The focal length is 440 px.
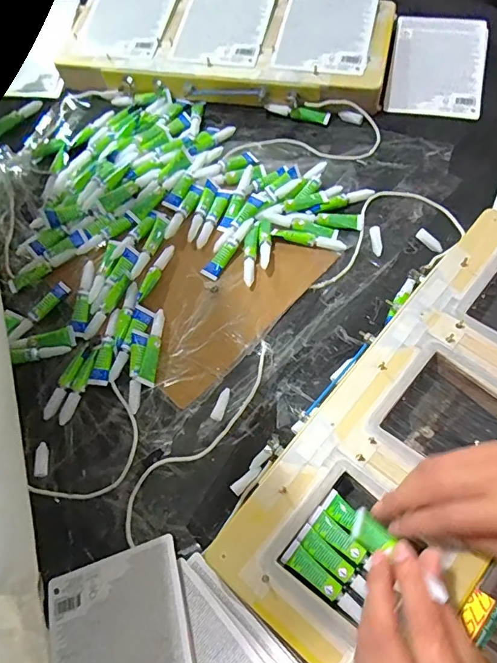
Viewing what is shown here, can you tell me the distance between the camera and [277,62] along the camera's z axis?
575mm

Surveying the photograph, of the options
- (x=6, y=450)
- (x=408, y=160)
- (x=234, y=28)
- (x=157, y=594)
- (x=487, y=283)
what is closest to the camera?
(x=6, y=450)

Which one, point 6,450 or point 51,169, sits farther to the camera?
point 51,169

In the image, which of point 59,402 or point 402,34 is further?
point 402,34

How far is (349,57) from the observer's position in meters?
0.56

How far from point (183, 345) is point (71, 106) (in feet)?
1.31

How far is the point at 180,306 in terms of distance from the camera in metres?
0.47

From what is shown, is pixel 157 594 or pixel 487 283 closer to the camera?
pixel 157 594

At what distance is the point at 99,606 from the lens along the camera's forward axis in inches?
13.57

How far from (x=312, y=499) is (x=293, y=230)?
28.7cm

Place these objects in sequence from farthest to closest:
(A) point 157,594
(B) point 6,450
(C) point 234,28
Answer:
(C) point 234,28 > (A) point 157,594 > (B) point 6,450

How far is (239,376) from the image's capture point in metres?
0.43

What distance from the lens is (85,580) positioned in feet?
1.18

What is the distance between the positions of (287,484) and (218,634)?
0.391ft

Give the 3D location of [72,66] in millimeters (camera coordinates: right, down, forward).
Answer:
(-227, -341, 618)

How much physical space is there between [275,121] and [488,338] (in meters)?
0.39

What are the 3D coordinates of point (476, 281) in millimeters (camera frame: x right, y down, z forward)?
(214, -46, 411)

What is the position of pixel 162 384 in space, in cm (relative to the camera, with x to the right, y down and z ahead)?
(-8.3, 5.3, 43.7)

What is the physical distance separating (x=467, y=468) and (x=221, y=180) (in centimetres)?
40.9

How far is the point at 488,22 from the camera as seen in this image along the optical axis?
23.77 inches

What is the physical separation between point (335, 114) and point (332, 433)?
0.41m

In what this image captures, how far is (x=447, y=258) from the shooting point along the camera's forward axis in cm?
42.7

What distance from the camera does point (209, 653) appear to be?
30.9 cm
